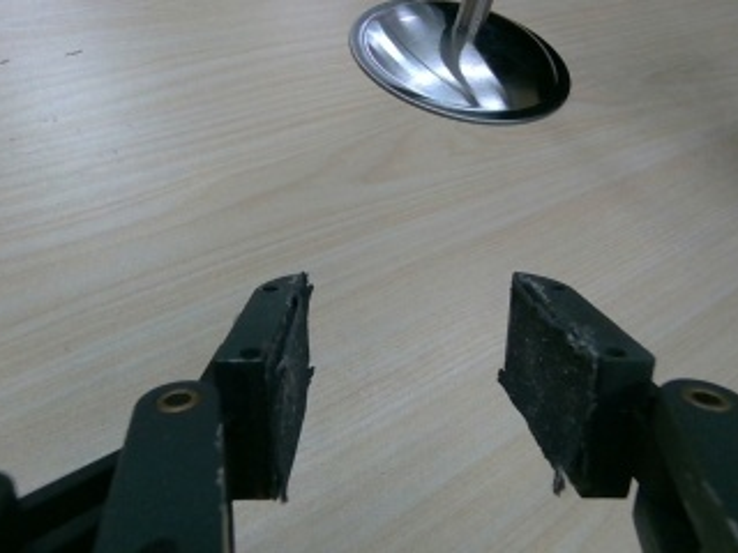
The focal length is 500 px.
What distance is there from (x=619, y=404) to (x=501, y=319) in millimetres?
140

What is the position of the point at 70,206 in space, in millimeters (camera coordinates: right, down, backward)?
(-120, -28, -200)

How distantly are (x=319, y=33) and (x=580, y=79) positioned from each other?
0.184 metres

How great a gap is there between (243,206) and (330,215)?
1.51 inches

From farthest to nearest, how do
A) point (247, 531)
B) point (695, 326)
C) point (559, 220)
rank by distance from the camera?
point (559, 220) > point (695, 326) > point (247, 531)

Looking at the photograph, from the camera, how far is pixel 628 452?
6.9 cm

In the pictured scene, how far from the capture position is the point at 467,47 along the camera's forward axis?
32.2 cm

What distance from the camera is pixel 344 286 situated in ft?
0.661

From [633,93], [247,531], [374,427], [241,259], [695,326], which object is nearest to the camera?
[247,531]

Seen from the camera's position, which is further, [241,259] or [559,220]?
[559,220]

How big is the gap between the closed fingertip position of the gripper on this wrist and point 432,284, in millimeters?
99

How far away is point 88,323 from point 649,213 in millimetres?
272

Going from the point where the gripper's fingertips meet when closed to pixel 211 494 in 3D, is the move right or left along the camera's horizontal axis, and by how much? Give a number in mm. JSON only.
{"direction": "left", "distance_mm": 26}

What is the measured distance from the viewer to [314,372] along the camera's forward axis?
0.576 ft

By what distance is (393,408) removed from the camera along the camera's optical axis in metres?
0.173

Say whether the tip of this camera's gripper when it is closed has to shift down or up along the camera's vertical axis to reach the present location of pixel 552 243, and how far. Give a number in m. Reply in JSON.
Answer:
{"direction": "up", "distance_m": 0.024}

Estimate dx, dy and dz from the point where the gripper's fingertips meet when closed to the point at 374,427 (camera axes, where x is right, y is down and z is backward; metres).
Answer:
(-0.008, 0.043, -0.055)

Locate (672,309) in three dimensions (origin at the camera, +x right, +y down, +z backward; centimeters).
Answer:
(14.0, 1.5, -22.9)

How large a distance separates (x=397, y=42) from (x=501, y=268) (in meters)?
0.176

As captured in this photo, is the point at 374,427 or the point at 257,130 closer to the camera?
the point at 374,427

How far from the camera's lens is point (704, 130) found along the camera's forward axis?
34.1cm

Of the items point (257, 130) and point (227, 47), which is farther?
point (227, 47)

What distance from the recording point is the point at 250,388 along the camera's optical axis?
0.240 ft

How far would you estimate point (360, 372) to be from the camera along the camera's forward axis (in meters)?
0.179

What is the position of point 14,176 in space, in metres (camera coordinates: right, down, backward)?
(-0.145, -0.041, -0.204)

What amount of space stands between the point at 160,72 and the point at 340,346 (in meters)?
0.187

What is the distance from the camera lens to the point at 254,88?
0.891ft
